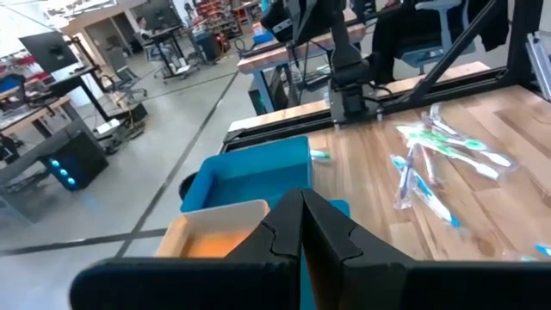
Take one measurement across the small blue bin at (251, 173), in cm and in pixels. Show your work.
True span: about 27.4 cm
Edge pixels: (187, 194), (310, 166)
Apparent span = sqrt((310 - 187)^2 + (194 - 166)^2) = 126 px
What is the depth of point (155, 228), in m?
2.120
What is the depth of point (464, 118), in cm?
58.9
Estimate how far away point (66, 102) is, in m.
3.501
